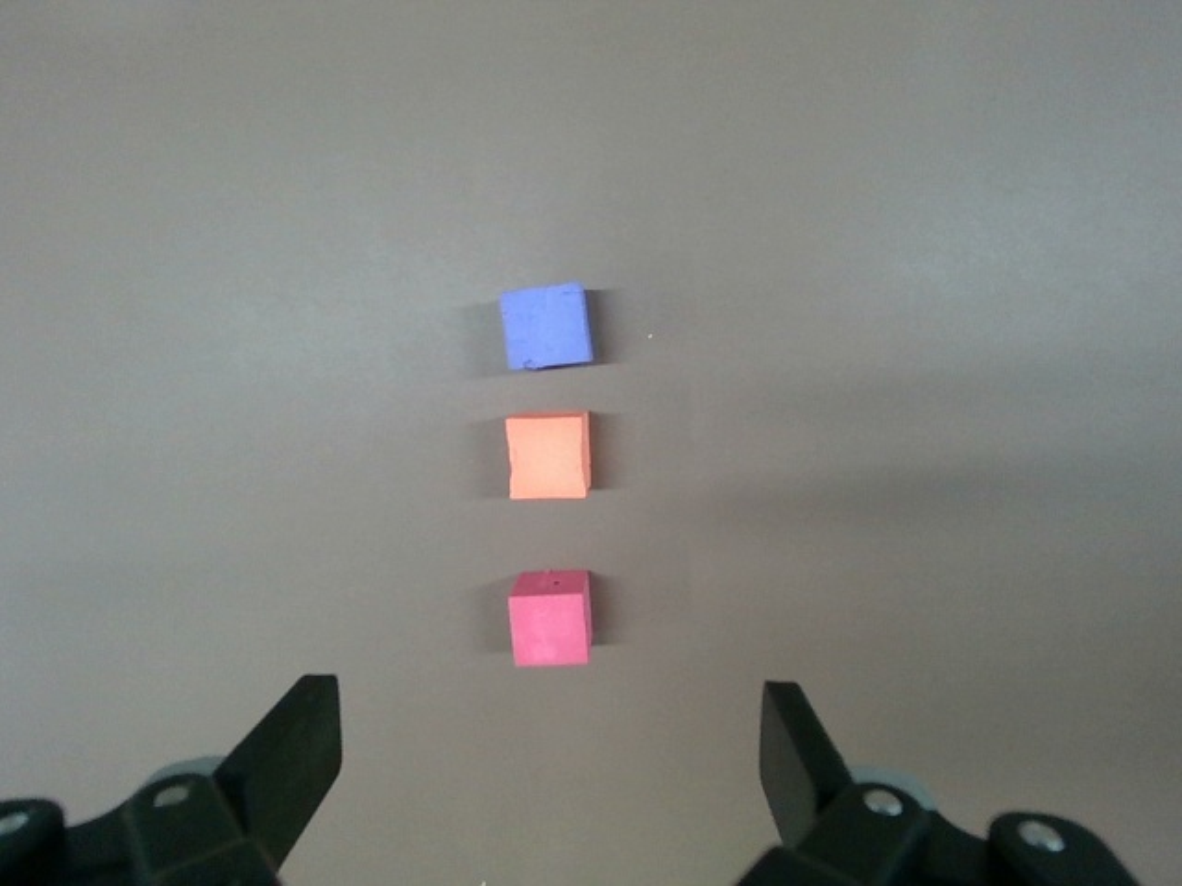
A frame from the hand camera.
I'm about to grab the pinkish-red cube near (551,617). How wide is it?

about 65 millimeters

how wide would u say the orange block is

about 64 millimeters

Say the depth of the purple cube near (547,327).

about 533 millimeters

what is distance of the pinkish-red cube near (551,617) to the camera

about 570 millimeters

